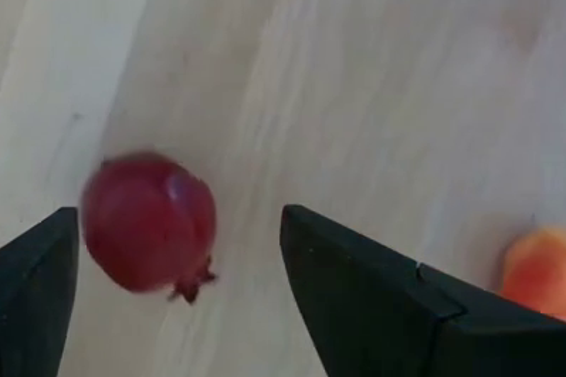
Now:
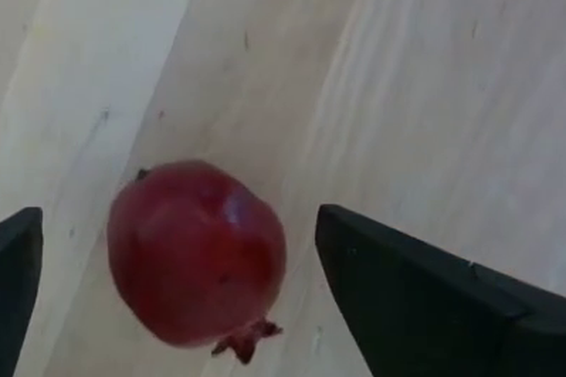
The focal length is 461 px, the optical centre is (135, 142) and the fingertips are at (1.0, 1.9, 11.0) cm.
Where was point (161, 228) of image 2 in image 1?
[122, 206]
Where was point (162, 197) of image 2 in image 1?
[119, 179]
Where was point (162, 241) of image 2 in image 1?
[123, 215]
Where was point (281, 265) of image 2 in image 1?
[210, 227]
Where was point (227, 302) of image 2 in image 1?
[172, 257]
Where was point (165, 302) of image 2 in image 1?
[126, 260]
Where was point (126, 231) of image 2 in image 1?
[95, 208]
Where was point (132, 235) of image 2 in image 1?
[100, 211]
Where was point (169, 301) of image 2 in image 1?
[129, 258]
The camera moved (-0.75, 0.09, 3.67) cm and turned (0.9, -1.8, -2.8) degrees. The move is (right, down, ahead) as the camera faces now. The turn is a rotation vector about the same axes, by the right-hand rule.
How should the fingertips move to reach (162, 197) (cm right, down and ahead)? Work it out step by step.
Match in image 1: (119, 179)
Lens distortion: small
Corrected for the turn = (119, 179) rotated by (-0.9, 1.8, 2.8) degrees = (132, 186)
Shift in x = 132 - 162 = -30 px
Pixels from centre = 132 - 135 = -3 px
Depth = (focal length * move right - pixels from centre * move ahead) / shift = (461 * (-0.75) - (-3) * 3.67) / (-30) = (-345.75 - (-11.01)) / (-30) = -334.74 / (-30) = 11.2 cm
Right of the camera = (x - centre x) * depth / focal length = (162 - 135) * 11.2 / 461 = 0.7 cm
Down from the camera = (y - centre y) * depth / focal length = (197 - 142) * 11.2 / 461 = 1.3 cm
Offset = (right, down, depth) - fingertips = (0.7, 1.3, 11.2) - (1.0, 1.9, 11.0) = (-0.3, -0.6, 0.2) cm
If I closed now, would that point be between the fingertips? yes
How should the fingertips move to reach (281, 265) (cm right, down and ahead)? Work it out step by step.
Match in image 1: (210, 227)
Lens distortion: small
Corrected for the turn = (210, 227) rotated by (-0.9, 1.8, 2.8) degrees = (221, 239)
Shift in x = 221 - 281 = -60 px
Pixels from centre = 221 - 135 = 86 px
Depth = (focal length * move right - pixels from centre * move ahead) / shift = (461 * (-0.75) - 86 * 3.67) / (-60) = (-345.75 - 315.62) / (-60) = -661.37 / (-60) = 11.0 cm
Right of the camera = (x - centre x) * depth / focal length = (281 - 135) * 11.0 / 461 = 3.5 cm
Down from the camera = (y - centre y) * depth / focal length = (265 - 142) * 11.0 / 461 = 2.9 cm
Offset = (right, down, depth) - fingertips = (3.5, 2.9, 11.0) - (1.0, 1.9, 11.0) = (2.5, 1.0, 0.0) cm
If I closed now, would that point be between the fingertips? maybe
